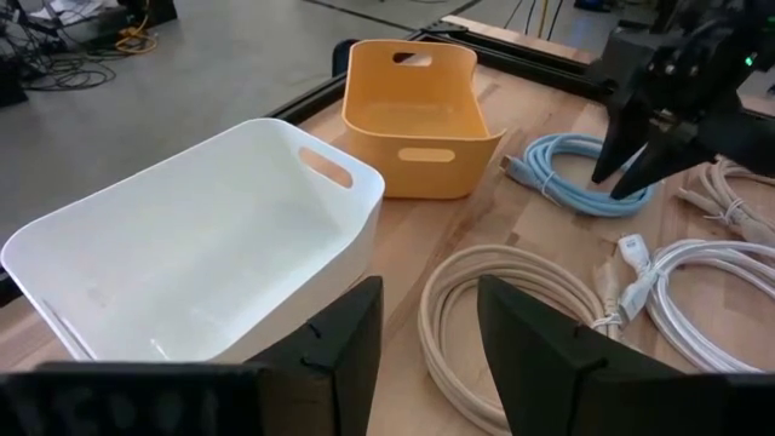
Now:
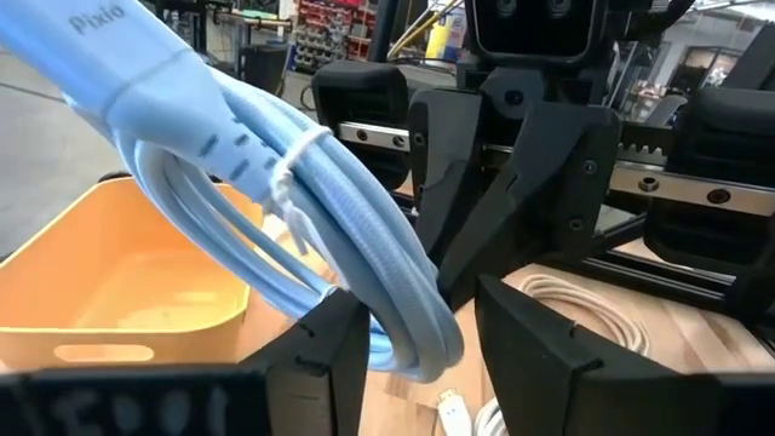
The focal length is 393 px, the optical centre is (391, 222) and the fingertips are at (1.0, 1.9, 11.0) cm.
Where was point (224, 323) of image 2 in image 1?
[491, 139]
